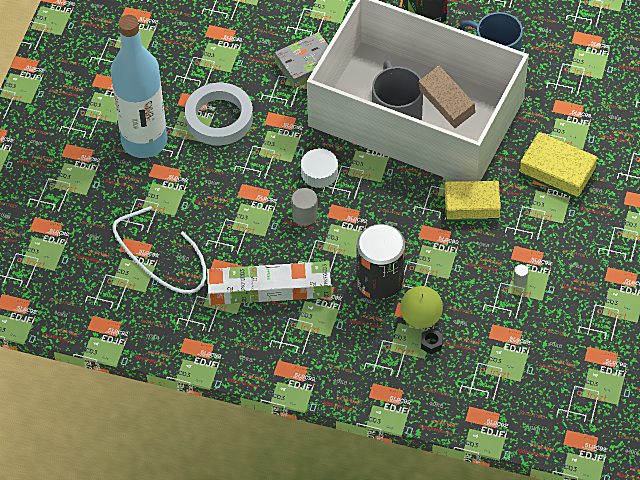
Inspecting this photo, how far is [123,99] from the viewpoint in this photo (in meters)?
3.398

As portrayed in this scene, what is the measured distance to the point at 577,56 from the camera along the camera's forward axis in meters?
3.625

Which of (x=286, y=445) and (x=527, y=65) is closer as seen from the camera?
(x=527, y=65)

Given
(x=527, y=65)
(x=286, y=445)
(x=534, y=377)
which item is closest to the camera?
(x=534, y=377)

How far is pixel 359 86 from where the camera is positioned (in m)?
3.592

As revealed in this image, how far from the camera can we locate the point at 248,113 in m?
3.538

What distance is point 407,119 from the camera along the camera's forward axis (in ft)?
11.188

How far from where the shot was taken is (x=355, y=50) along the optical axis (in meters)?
3.629

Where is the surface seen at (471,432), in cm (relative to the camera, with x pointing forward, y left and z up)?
(323.4, -22.7, -28.8)

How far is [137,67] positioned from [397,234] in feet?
1.574

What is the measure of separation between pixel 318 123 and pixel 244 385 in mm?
494

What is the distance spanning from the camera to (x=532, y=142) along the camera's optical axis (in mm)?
3484

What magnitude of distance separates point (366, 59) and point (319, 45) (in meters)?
0.083

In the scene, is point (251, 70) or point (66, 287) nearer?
point (66, 287)

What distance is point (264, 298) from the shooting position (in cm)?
335.7

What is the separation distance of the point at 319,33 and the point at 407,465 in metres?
0.885

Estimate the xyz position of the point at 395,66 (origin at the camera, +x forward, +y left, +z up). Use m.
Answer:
(3.614, -0.126, 0.290)

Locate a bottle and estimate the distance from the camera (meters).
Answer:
[138,94], 3.380 meters
